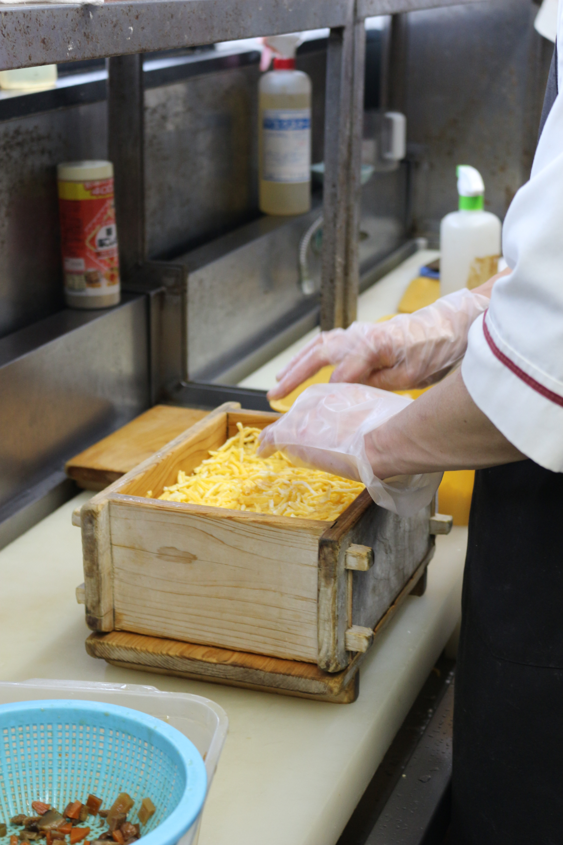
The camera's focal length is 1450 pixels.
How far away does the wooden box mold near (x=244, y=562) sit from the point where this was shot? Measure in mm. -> It's about 1276 mm away.
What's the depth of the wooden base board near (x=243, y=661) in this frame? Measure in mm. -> I'd say 1290 mm.
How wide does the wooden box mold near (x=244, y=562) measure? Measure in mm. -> About 213 mm.
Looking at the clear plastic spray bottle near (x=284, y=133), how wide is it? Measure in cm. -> Approximately 7 cm.
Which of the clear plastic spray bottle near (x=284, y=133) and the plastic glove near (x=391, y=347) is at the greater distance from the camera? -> The clear plastic spray bottle is deeper.
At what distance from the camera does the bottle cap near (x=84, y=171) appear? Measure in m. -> The bottle cap near (x=84, y=171) sits about 1.69 m away.
